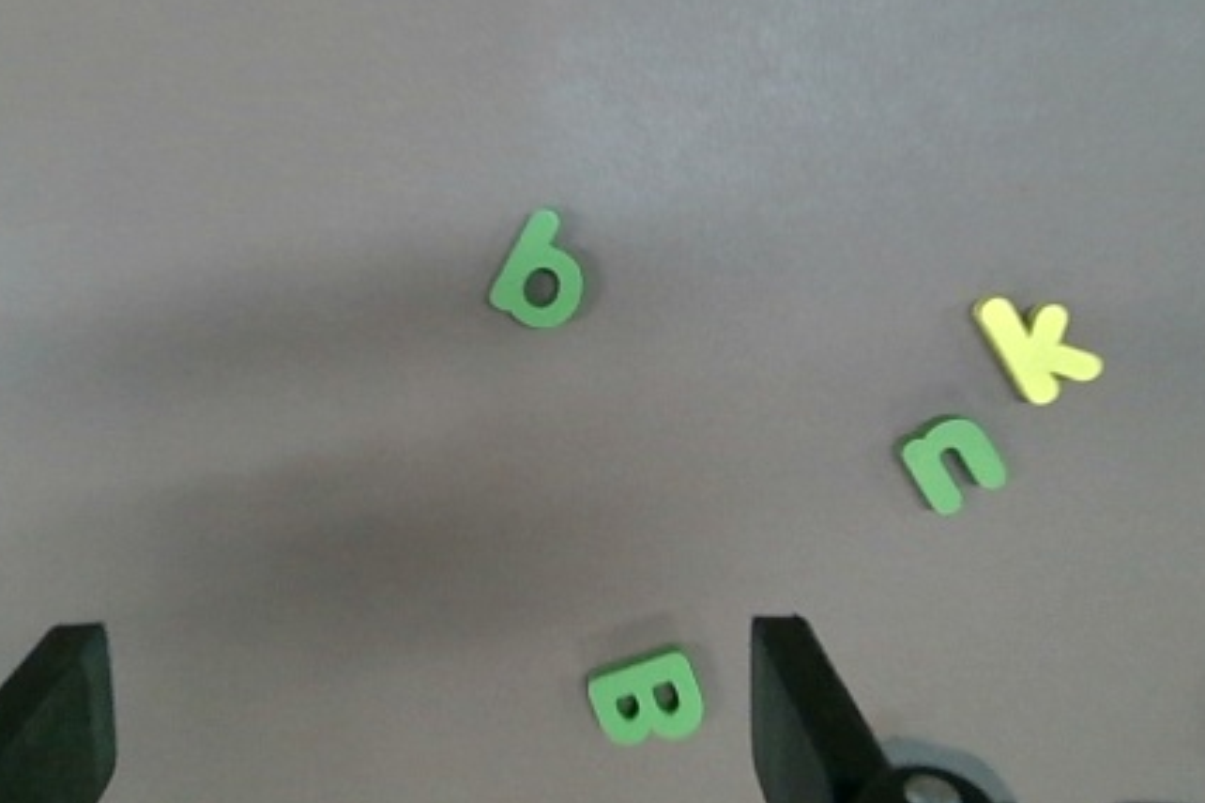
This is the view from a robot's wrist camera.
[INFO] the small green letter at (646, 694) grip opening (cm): 3.1
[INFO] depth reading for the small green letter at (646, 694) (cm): 32.1
